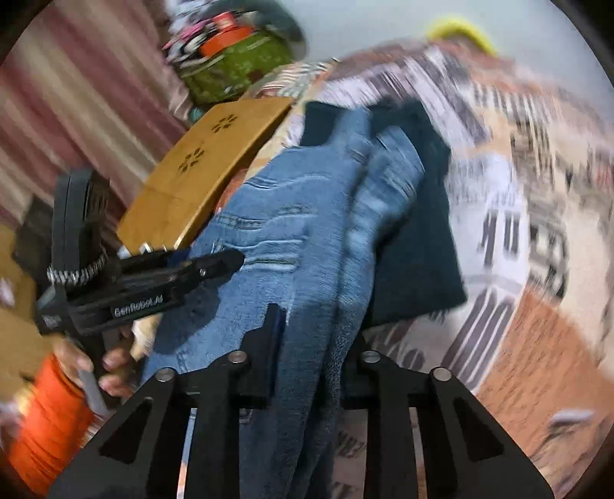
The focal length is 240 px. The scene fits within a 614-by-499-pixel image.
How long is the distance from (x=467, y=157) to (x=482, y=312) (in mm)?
217

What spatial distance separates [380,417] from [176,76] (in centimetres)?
178.9

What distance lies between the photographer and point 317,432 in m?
0.08

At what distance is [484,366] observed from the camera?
91 mm

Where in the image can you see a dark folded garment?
(418, 246)

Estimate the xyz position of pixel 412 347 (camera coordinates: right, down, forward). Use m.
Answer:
(0.059, 0.049, 0.108)

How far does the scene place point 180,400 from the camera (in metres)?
0.06

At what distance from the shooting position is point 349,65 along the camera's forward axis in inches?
14.87

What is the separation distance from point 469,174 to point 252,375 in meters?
0.25

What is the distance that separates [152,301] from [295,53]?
63.93 inches

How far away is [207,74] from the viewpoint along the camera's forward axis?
1.00 meters

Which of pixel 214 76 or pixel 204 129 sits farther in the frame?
pixel 214 76

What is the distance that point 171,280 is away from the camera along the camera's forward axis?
0.12 meters

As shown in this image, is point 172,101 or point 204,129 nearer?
point 204,129

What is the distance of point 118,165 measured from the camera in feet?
3.26

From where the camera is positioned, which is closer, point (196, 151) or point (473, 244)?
point (473, 244)

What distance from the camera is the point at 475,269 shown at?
0.357ft

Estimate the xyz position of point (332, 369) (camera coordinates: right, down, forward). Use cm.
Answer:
(1.3, 4.6, 8.6)
